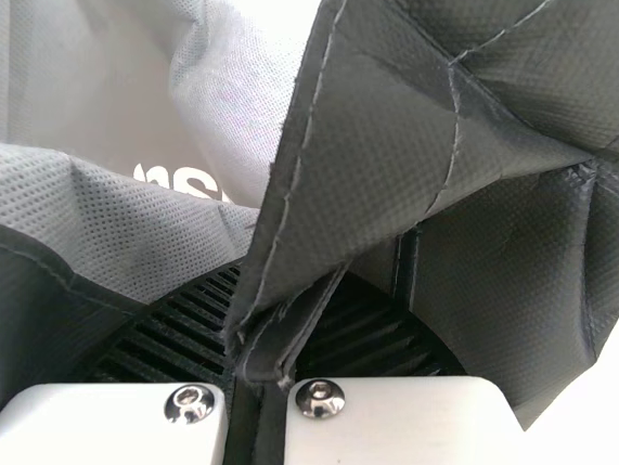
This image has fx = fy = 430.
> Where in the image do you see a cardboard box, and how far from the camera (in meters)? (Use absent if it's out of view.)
absent
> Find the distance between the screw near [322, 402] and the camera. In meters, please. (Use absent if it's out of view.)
about 0.066 m
